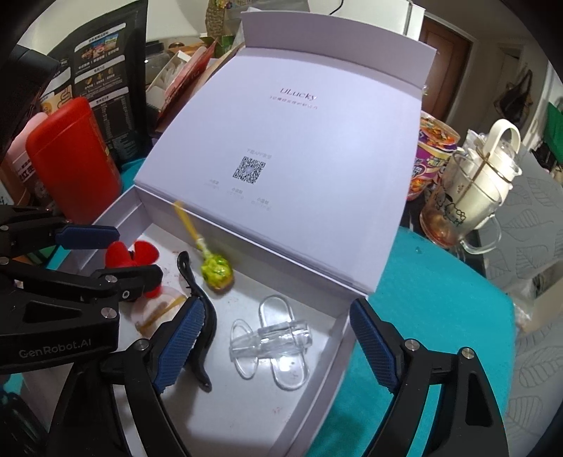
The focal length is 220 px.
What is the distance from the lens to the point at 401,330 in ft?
0.52

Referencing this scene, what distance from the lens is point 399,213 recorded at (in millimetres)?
129

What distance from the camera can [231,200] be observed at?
0.481 feet

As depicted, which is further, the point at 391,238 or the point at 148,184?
the point at 148,184

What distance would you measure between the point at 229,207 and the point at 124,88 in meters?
0.24

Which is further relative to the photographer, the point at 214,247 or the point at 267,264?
the point at 214,247

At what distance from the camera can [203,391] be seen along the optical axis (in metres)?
0.12

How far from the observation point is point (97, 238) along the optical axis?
0.12 metres

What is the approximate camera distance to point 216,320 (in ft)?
0.50

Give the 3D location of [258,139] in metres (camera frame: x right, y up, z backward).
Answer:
(-0.014, 0.078, -0.154)

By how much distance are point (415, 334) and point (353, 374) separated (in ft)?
0.23

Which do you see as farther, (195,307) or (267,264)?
(267,264)

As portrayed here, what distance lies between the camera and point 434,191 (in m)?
0.22

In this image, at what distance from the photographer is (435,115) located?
234.3 cm

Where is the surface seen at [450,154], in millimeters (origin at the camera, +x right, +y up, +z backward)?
(220, 109, -193)

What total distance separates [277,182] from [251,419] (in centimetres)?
17.2

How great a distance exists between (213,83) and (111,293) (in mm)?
218

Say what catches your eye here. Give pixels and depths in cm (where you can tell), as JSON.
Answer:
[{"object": "yellow-green lollipop", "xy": [216, 269], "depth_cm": 16.3}, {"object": "round white disc", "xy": [158, 309], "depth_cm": 14.5}, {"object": "instant-noodle cup", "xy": [429, 158], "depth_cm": 20.6}, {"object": "clear plastic clip", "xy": [271, 338]}, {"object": "open white box", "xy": [334, 338], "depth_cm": 14.4}]
